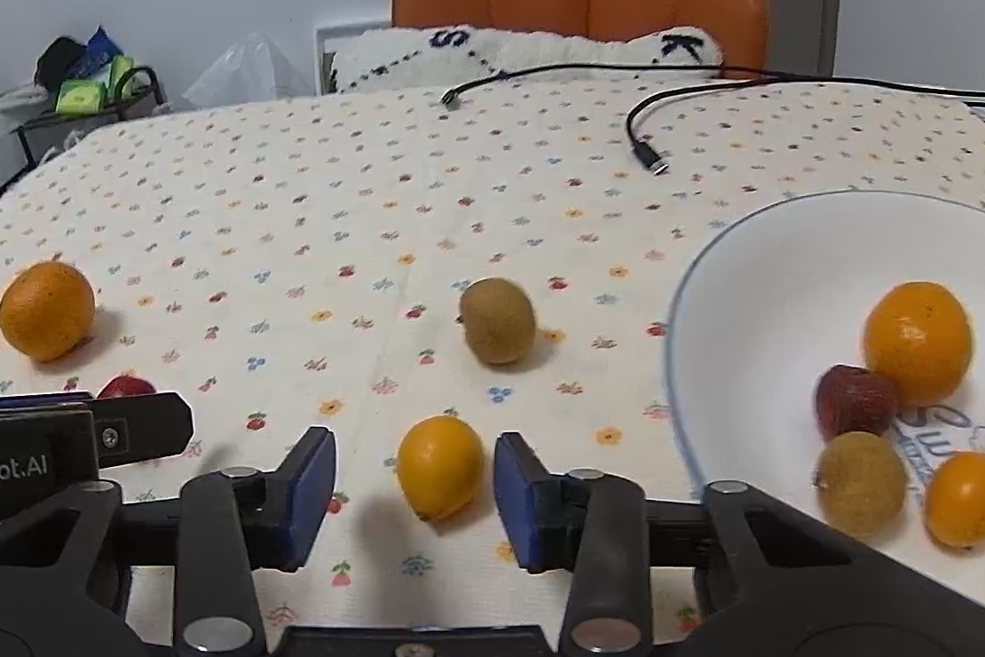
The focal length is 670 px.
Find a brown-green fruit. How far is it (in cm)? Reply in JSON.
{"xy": [495, 310], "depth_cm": 21.0}
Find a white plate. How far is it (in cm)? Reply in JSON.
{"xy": [776, 297], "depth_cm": 19.3}
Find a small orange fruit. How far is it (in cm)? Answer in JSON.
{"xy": [919, 329], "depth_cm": 15.1}
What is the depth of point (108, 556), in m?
0.075
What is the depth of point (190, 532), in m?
0.077
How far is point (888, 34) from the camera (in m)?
1.117
